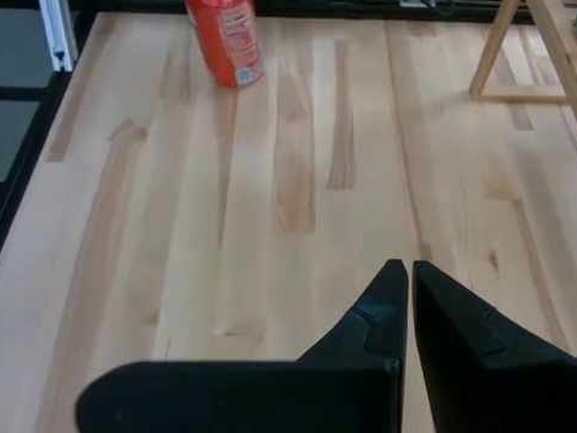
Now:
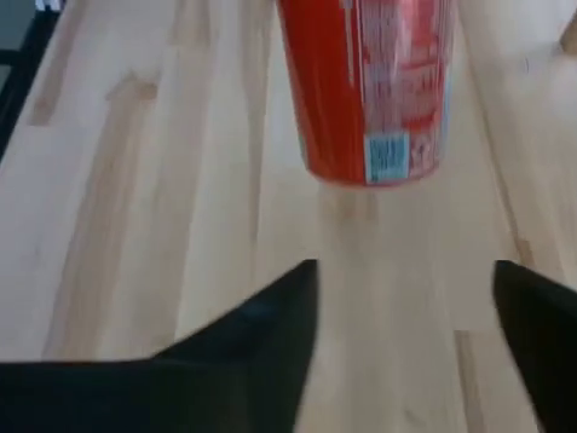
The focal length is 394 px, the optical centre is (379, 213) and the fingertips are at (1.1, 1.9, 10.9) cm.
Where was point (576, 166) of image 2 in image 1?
[473, 187]
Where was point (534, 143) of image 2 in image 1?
[441, 170]
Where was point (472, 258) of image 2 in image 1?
[385, 256]
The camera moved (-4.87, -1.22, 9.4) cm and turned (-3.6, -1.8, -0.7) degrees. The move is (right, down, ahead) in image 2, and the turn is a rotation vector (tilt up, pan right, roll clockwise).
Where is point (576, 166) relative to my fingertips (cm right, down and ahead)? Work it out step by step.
Match in image 1: (473, 187)
Lens distortion: small
Corrected for the turn = (473, 187) rotated by (3.6, 1.8, 0.7) degrees = (487, 163)
Parallax in x = 487 - 576 = -89 px
Pixels from centre = 487 - 379 = 108 px
Depth = (focal length * move right - pixels from centre * move ahead) / parallax = (394 * (-4.87) - 108 * 9.4) / (-89) = (-1918.78 - 1015.2) / (-89) = -2933.98 / (-89) = 33.0 cm
Right of the camera = (x - centre x) * depth / focal length = (576 - 379) * 33.0 / 394 = 16.5 cm
Down from the camera = (y - centre y) * depth / focal length = (166 - 213) * 33.0 / 394 = -3.9 cm
Offset = (right, down, depth) - fingertips = (16.5, -3.9, 33.0) - (1.1, 1.9, 10.9) = (15.4, -5.8, 22.1) cm
Between the fingers? no
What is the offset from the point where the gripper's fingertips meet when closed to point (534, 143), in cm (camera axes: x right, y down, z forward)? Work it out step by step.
Match in image 1: (441, 170)
Lens distortion: small
Corrected for the turn = (441, 170) rotated by (3.6, 1.8, 0.7) degrees = (455, 145)
Parallax in x = 455 - 534 = -79 px
Pixels from centre = 455 - 379 = 76 px
Depth = (focal length * move right - pixels from centre * move ahead) / parallax = (394 * (-4.87) - 76 * 9.4) / (-79) = (-1918.78 - 714.4) / (-79) = -2633.18 / (-79) = 33.3 cm
Right of the camera = (x - centre x) * depth / focal length = (534 - 379) * 33.3 / 394 = 13.1 cm
Down from the camera = (y - centre y) * depth / focal length = (143 - 213) * 33.3 / 394 = -5.9 cm
Offset = (right, down, depth) - fingertips = (13.1, -5.9, 33.3) - (1.1, 1.9, 10.9) = (12.0, -7.8, 22.4) cm
Between the fingers? no
